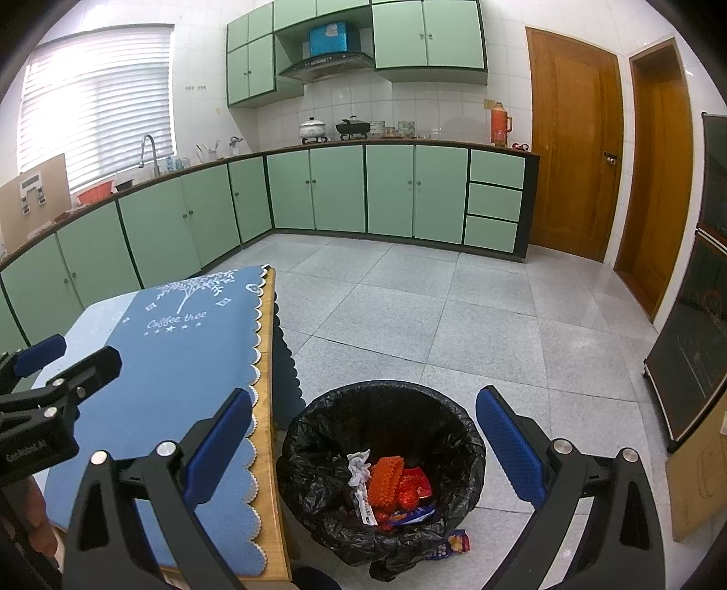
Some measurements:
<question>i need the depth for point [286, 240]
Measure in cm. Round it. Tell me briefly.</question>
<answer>From the viewpoint of this photo, point [286, 240] is 231 centimeters away.</answer>
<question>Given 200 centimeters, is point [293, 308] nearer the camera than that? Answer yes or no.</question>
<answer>yes</answer>
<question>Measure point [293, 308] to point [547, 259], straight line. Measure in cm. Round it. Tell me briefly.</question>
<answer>From point [293, 308] to point [547, 259] it is 192 centimeters.</answer>
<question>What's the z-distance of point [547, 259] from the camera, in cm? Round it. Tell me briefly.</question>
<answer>In this image, the depth of point [547, 259] is roughly 186 centimeters.</answer>
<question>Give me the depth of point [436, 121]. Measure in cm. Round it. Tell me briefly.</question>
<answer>The z-distance from the camera to point [436, 121] is 191 centimeters.</answer>
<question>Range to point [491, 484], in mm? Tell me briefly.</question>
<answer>The camera is separated from point [491, 484] by 605 millimeters.</answer>
